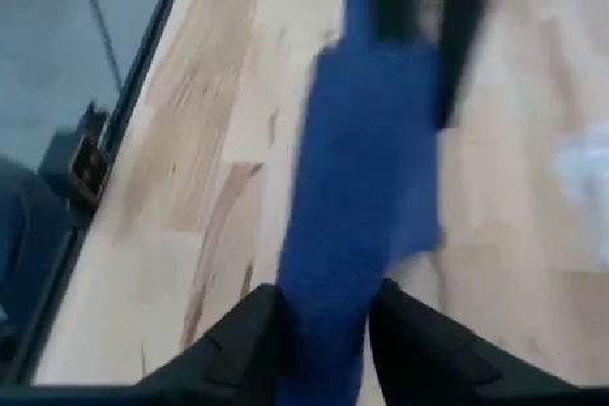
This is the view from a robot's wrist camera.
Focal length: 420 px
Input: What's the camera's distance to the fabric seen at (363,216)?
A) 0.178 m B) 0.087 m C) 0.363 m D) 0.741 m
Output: B
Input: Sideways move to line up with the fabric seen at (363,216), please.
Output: Right: 0.006 m.
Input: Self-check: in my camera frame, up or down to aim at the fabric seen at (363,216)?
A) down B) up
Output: B
